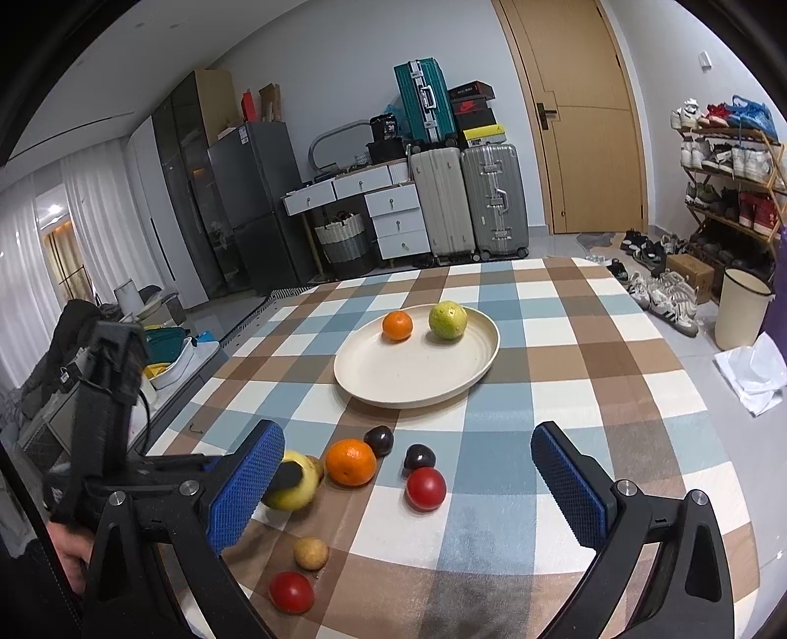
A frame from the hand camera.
[request] How wide does the green fruit at (446, 318) measure?
a. 5 cm b. 14 cm c. 8 cm d. 3 cm
[reply] a. 5 cm
[request] How far is it from the green fruit at (446, 318) over to the orange at (350, 462)?
a. 5 cm b. 21 cm c. 10 cm
[reply] b. 21 cm
[request] please estimate depth for the orange at (350, 462)
a. 22 cm b. 14 cm c. 9 cm
[reply] a. 22 cm
[request] The cream plate — depth?
a. 18 cm b. 10 cm c. 5 cm d. 35 cm
[reply] d. 35 cm
